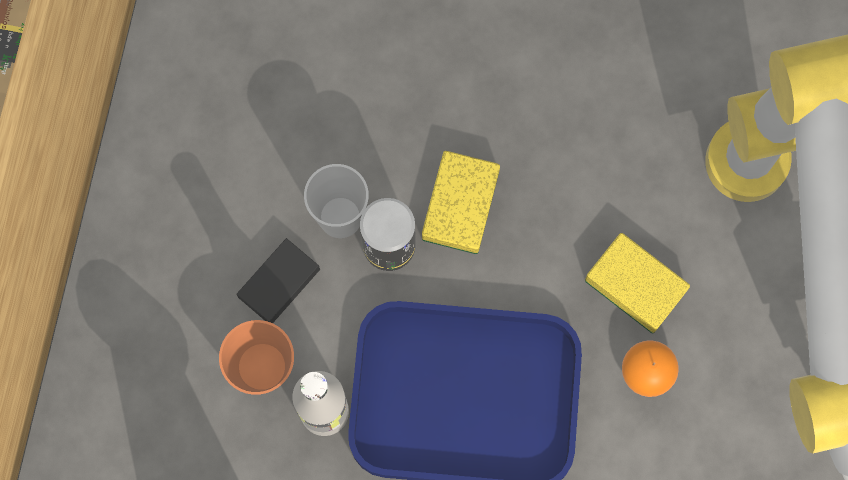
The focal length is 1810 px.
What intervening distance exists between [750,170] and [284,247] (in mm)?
582

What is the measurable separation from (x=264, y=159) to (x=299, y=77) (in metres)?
0.117

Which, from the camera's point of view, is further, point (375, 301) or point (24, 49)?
point (375, 301)

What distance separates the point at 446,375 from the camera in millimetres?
2241

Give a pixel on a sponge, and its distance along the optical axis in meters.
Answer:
[460,202], 2.259 meters

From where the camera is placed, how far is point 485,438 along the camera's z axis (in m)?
2.224

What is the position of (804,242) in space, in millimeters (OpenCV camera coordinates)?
(394, 3, 1881)

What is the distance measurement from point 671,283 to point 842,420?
0.426 metres

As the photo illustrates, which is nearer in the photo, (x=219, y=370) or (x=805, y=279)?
(x=805, y=279)

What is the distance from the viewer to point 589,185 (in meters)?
2.298

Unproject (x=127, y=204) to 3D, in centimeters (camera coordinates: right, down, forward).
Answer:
(-37.4, -4.5, 229.2)

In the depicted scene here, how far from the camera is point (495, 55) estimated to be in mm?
2335

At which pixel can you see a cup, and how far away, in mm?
(336, 199), 2289 mm

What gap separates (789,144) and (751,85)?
244mm

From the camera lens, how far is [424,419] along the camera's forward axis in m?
2.229

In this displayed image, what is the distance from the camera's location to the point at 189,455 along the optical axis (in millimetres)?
2223

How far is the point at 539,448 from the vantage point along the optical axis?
222.2cm

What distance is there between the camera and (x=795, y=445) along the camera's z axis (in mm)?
2226
